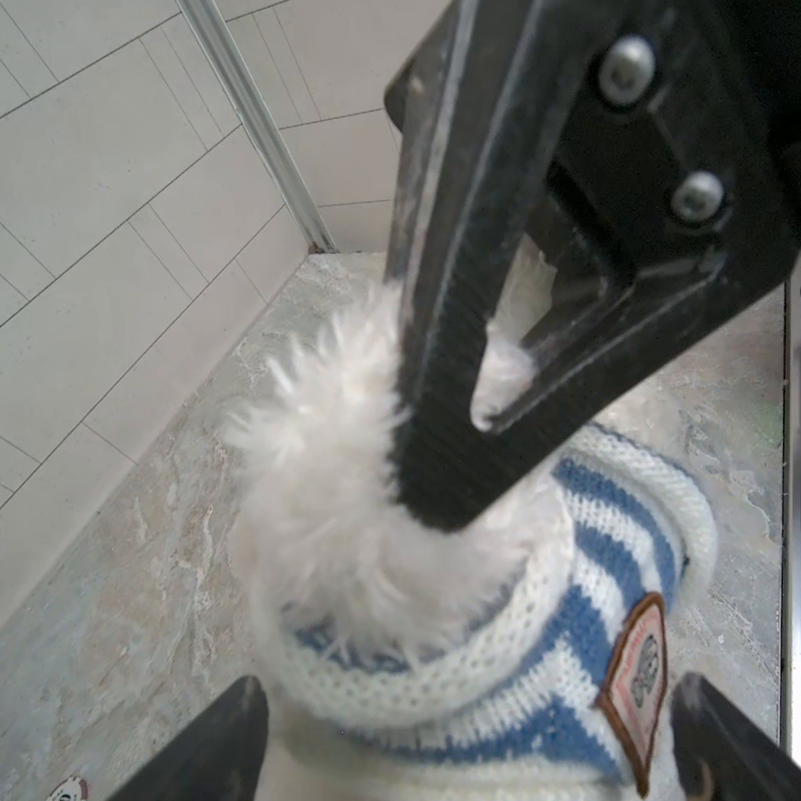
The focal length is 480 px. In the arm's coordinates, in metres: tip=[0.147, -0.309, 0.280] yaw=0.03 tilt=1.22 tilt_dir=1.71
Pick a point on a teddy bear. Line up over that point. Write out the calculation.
Teddy bear: at (323, 501)
Spot straight below the gripper: (461, 702)
Offset right in the image ~ -0.004 m
Offset up in the image ~ 0.010 m
Image right, in the arm's axes = (cos(yaw), sin(yaw)) = (cos(0.03), sin(0.03)) = (1.000, 0.030)
Image up, in the arm's axes = (-sin(yaw), cos(yaw)) = (-0.030, 1.000)
Move = offset right * image right + offset up * image up = -0.004 * (1.000, 0.030) + 0.010 * (-0.030, 1.000) = (-0.004, 0.010) m
Goal = tip + move = (0.147, -0.309) + (-0.004, 0.010) = (0.143, -0.299) m
Length of the move = sqrt((-0.004)**2 + 0.010**2) = 0.011 m
Lined up before the move (within 0.02 m)? 0.011 < 0.02, so yes
